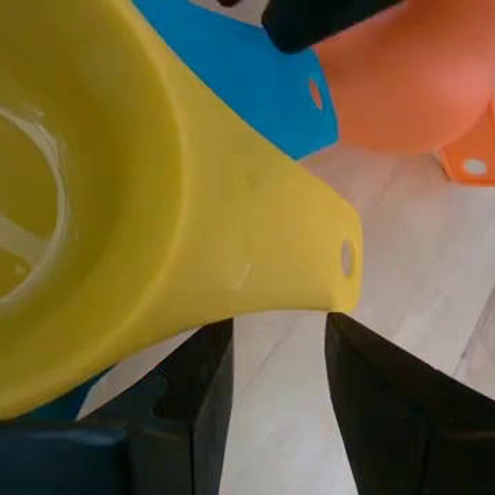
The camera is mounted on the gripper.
Wedging a spacer between the handle located at <475, 156> and the yellow cup located at <50, 212>, should it be placed just left or right of the yellow cup located at <50, 212> in the image?
A. right
B. left
A. right
Loading items starting from the right side of the image, is the yellow cup located at <50, 212> loaded after or before the handle located at <475, 156>?
A. after
B. before
A. after
